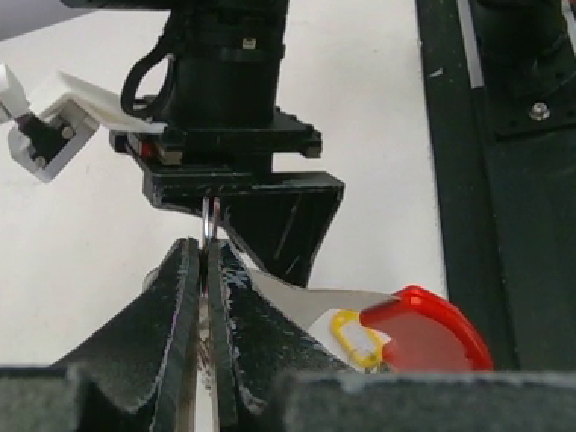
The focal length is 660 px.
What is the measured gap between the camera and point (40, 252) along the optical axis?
62.4 centimetres

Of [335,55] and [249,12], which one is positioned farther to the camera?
[335,55]

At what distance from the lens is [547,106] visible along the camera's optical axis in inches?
20.28

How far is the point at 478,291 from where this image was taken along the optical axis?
465 mm

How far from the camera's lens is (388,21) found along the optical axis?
0.638 metres

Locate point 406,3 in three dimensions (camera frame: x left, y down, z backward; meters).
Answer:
(-0.114, -0.207, -0.643)

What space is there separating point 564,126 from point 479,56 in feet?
0.340

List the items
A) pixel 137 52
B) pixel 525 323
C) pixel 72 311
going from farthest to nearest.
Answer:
pixel 137 52 > pixel 72 311 > pixel 525 323

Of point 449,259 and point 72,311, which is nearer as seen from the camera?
point 449,259

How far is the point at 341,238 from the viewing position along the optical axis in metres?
0.520

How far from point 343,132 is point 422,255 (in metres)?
0.144

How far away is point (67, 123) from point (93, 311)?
0.955 feet

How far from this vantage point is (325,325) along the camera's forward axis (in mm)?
484

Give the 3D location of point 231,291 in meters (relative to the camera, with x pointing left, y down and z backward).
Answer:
(0.010, 0.012, -0.110)

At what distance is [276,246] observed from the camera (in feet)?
1.169

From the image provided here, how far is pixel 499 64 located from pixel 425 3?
0.403 ft

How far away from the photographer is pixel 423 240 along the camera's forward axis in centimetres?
49.6
